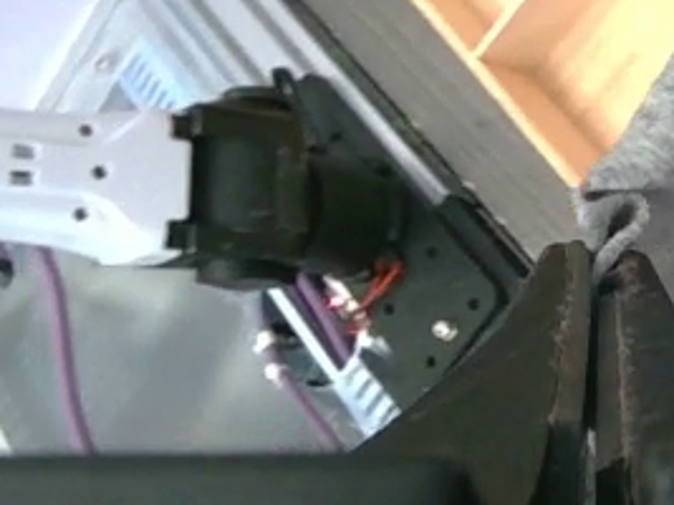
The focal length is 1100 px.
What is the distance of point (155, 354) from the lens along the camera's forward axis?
742 mm

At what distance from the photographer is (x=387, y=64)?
2.070 ft

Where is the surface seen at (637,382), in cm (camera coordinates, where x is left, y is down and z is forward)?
(-2.6, 1.1, 9.2)

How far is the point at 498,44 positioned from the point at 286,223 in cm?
13.0

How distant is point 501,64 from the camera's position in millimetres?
529

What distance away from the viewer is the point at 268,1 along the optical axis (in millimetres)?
702

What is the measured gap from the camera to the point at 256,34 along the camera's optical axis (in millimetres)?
707

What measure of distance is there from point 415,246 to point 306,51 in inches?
6.08

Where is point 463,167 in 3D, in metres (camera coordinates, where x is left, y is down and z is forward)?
(-0.068, -0.045, 0.586)

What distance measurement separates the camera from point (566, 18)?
528 mm

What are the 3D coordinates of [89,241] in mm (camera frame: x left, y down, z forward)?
(96, -6, 484)

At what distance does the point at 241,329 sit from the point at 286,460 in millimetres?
657

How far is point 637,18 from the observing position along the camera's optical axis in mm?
509

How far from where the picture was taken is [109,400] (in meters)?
0.77

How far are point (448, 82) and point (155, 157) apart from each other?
0.586 ft

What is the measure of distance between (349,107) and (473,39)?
122mm

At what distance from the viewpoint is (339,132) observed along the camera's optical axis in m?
0.65
